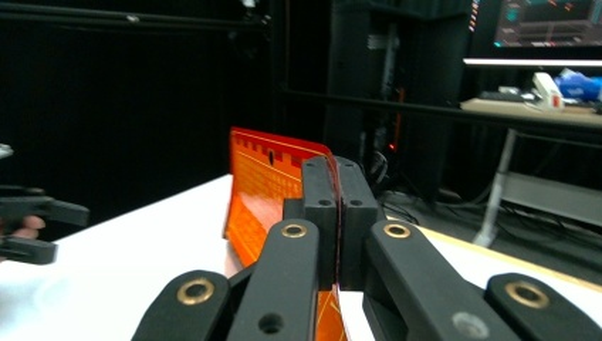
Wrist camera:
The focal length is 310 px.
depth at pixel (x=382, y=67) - 205 centimeters.
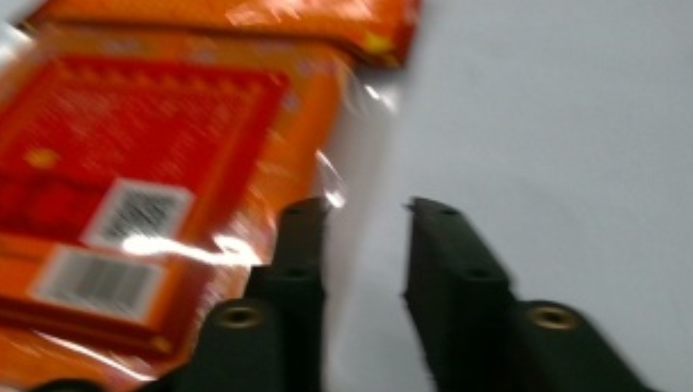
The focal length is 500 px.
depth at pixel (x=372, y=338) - 14 centimeters.
